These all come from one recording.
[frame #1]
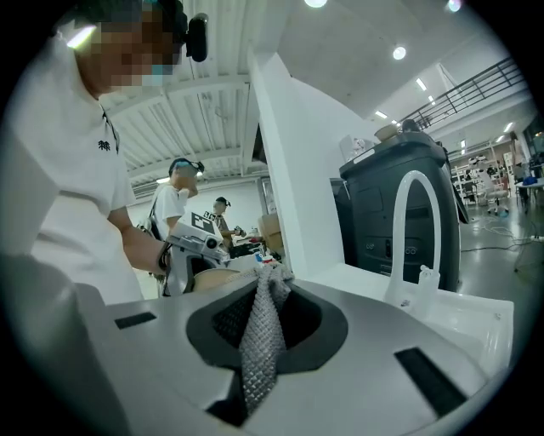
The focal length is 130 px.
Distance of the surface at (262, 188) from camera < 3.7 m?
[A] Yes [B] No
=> A
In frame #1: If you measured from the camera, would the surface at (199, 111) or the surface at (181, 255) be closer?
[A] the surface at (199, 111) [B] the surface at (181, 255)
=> B
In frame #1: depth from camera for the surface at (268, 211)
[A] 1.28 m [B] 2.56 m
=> B
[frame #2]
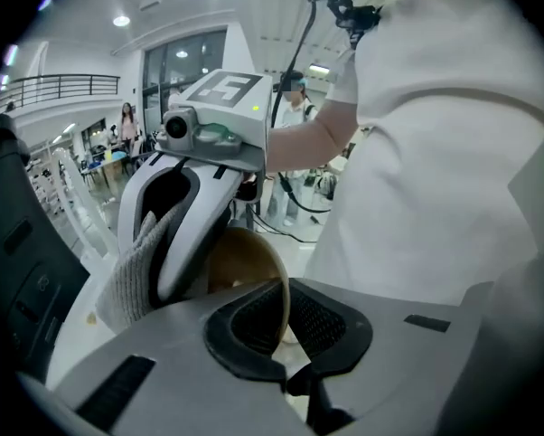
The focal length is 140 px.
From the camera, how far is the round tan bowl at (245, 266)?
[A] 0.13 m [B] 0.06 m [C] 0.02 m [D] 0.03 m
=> A
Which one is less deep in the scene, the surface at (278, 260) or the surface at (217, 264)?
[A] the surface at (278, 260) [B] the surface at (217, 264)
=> A
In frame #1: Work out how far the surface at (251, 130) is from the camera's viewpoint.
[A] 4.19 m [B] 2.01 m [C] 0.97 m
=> B
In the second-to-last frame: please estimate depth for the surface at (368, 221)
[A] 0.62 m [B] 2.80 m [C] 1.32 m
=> A
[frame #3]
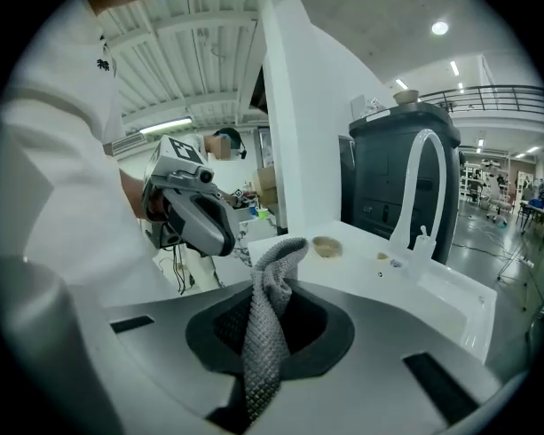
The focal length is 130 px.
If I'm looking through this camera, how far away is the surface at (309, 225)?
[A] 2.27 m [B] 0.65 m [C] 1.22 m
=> B
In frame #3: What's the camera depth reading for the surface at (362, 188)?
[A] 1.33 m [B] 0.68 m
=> B
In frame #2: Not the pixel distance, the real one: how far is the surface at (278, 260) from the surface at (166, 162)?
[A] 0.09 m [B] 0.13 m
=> B
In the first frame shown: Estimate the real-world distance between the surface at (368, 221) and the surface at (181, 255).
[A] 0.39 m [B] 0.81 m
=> B
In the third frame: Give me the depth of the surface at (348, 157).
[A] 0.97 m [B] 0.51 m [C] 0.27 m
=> A
